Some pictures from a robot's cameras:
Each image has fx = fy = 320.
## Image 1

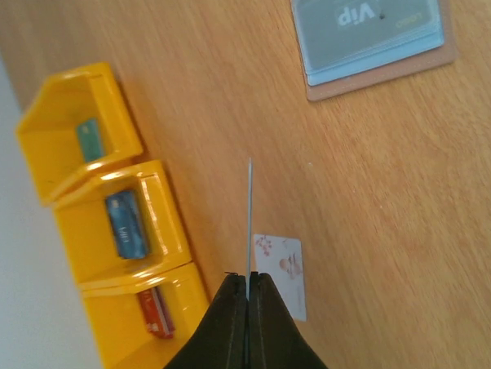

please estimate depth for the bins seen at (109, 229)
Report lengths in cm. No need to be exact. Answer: 46 cm
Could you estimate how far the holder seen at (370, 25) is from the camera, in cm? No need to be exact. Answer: 22 cm
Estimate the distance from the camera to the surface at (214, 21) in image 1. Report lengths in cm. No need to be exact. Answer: 31 cm
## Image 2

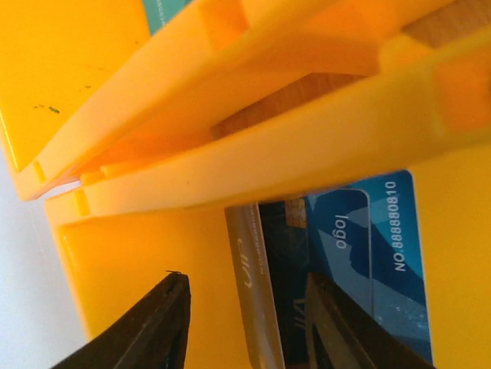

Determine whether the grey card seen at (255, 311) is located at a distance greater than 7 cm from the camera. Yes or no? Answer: Yes
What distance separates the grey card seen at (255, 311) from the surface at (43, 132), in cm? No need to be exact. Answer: 11 cm
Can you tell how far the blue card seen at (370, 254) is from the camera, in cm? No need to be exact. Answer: 10 cm
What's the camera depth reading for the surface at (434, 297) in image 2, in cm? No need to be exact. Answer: 10 cm
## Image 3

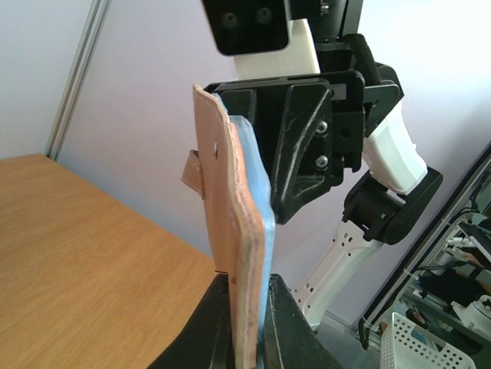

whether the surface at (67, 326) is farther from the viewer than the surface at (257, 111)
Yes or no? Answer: Yes
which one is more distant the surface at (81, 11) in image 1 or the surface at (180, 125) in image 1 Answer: The surface at (81, 11) in image 1
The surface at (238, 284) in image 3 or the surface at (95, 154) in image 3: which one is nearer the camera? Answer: The surface at (238, 284) in image 3
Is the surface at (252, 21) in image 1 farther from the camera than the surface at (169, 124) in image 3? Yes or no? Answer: No
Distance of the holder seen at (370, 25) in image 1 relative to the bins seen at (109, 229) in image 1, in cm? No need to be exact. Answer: 41 cm
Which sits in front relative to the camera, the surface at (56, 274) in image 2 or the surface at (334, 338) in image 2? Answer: The surface at (334, 338) in image 2
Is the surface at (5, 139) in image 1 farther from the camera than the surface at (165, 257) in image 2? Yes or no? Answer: Yes
